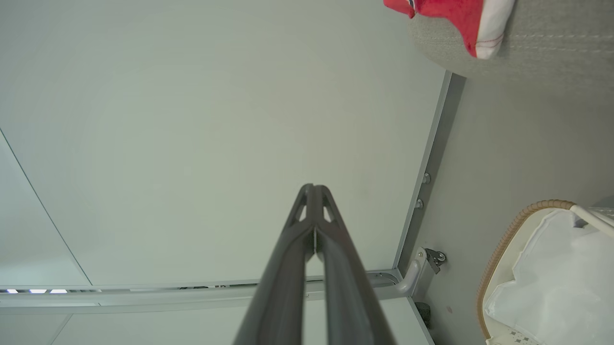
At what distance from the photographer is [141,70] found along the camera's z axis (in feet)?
1.74

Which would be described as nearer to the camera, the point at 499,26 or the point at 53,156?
the point at 499,26

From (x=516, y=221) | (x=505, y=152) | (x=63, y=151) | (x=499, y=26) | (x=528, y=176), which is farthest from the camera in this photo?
(x=63, y=151)

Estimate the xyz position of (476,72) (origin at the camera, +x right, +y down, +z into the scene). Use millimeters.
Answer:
(185, -109, 249)

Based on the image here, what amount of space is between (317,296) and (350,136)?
550 millimetres

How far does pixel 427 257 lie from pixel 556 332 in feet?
1.23

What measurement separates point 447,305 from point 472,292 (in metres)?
0.14

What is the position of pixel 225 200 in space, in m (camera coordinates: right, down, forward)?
(-0.245, 0.085, 0.713)

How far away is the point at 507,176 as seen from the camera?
0.51m

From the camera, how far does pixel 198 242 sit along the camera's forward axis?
0.78 meters

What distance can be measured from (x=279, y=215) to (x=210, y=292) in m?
0.39

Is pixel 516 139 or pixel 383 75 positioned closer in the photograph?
pixel 516 139

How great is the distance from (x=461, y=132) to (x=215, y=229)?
0.79 meters

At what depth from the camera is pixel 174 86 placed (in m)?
0.56

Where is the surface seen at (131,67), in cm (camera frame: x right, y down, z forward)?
(-40.3, -24.1, 52.6)

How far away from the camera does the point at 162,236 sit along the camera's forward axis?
2.474 feet

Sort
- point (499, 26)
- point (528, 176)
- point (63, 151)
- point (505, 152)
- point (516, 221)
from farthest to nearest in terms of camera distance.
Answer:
point (63, 151)
point (505, 152)
point (528, 176)
point (516, 221)
point (499, 26)

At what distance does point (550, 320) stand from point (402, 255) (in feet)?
1.94

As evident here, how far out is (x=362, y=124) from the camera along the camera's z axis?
647 millimetres

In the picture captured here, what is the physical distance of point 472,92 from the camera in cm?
60.3

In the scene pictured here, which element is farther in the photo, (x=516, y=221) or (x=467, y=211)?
(x=467, y=211)

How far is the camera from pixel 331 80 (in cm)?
58.8

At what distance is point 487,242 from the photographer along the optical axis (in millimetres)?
567
